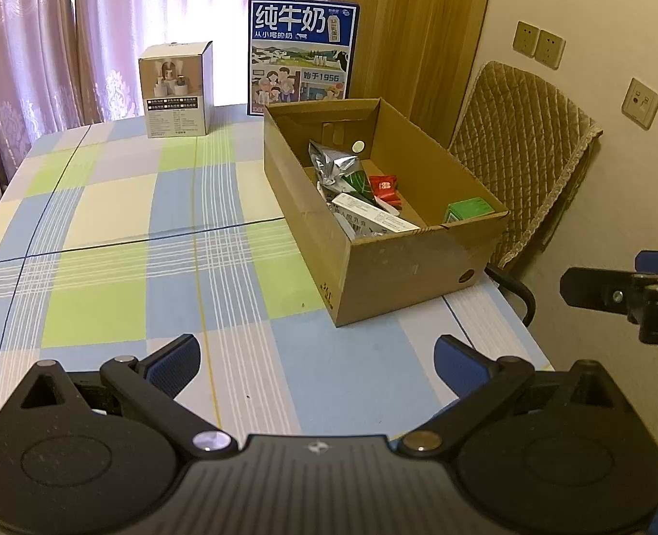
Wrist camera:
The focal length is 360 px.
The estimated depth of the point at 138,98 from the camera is 135.3 centimetres.
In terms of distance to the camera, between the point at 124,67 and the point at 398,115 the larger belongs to the point at 124,67.
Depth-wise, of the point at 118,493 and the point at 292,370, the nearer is the point at 118,493.
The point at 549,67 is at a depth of 69.2 centimetres.
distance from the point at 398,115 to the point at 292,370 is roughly 42.5 centimetres
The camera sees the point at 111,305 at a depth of 38.8 centimetres.
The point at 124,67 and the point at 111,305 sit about 139.3 centimetres from each other.
